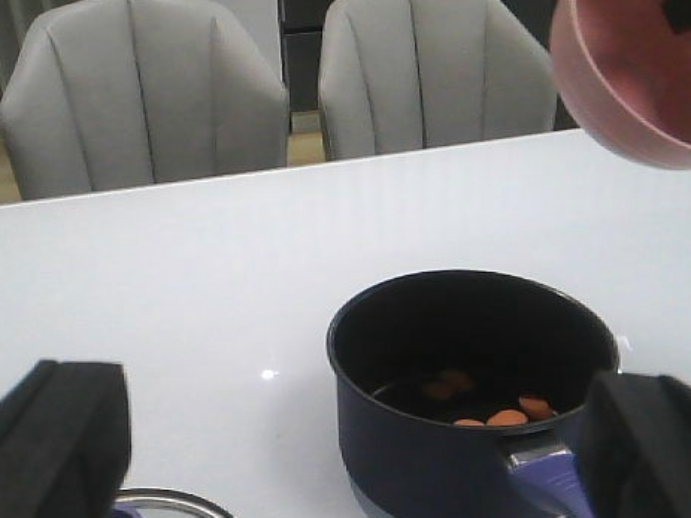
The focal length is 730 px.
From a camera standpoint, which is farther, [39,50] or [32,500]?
[39,50]

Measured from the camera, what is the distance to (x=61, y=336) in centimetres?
62.2

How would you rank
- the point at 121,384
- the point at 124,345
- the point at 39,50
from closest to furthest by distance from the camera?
the point at 121,384, the point at 124,345, the point at 39,50

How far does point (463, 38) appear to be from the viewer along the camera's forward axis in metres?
1.426

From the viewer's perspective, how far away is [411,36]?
4.681 ft

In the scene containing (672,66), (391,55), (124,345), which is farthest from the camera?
(391,55)

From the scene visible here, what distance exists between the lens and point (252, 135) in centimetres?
131.5

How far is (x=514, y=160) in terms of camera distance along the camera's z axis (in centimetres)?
96.9

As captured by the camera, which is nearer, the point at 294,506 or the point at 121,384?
the point at 121,384

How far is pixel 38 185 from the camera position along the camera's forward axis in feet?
3.975

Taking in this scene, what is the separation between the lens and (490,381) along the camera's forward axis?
52.4 centimetres

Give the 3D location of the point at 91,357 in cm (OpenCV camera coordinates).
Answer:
(-20.2, 7.8, 59.1)

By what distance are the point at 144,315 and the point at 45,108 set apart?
703mm

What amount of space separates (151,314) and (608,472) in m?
0.588

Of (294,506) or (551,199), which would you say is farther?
(551,199)

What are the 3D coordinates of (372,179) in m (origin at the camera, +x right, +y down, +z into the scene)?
(0.034, -0.099, 0.918)

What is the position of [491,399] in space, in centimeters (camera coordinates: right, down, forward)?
(10.2, 9.8, 51.6)

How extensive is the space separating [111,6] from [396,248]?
0.832 m

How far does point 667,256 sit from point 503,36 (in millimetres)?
812

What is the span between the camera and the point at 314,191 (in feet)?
2.917

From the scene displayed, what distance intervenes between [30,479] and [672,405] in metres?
0.079

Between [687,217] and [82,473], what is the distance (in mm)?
813

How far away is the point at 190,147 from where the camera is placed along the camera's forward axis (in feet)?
4.436
